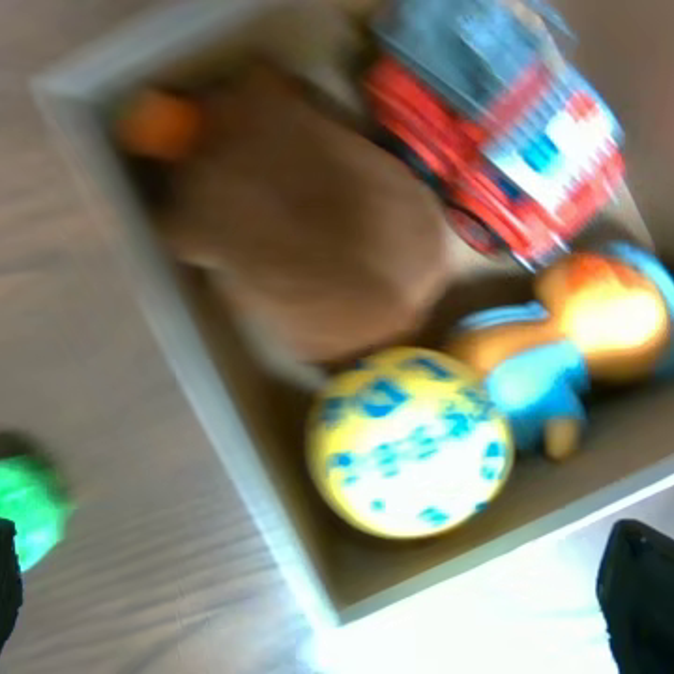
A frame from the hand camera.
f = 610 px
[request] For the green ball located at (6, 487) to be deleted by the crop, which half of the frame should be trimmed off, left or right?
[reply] left
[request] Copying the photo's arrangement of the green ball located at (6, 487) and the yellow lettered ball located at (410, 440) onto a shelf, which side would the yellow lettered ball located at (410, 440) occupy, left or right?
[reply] right
